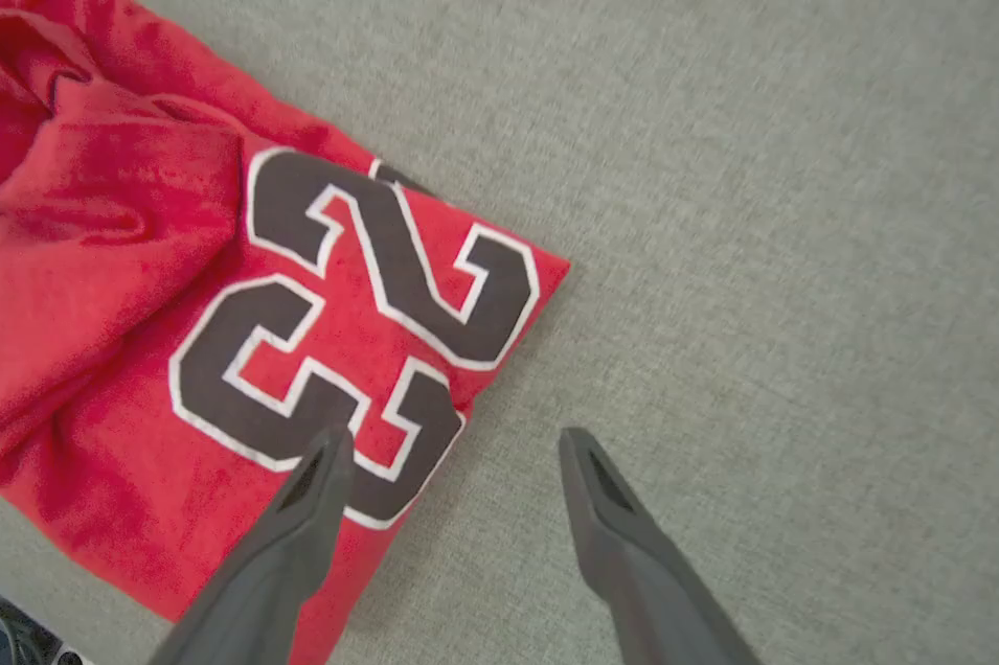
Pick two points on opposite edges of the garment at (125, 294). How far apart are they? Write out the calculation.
Physical size ≈ 13.6 cm
Edge pixels: (4, 495), (254, 81)
Size in pixels = √((254 - 4)² + (495 - 81)²) = 484 px
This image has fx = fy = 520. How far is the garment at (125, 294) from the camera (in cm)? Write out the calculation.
Distance from the camera = focal length × physical size / size in pixels = 520 × 13.6 / 484 = 14.6 cm
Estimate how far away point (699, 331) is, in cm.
15.0
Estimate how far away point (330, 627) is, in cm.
14.1
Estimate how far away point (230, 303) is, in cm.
13.5
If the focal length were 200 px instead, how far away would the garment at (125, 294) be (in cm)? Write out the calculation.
Distance from the camera = focal length × physical size / size in pixels = 200 × 13.6 / 484 = 5.6 cm
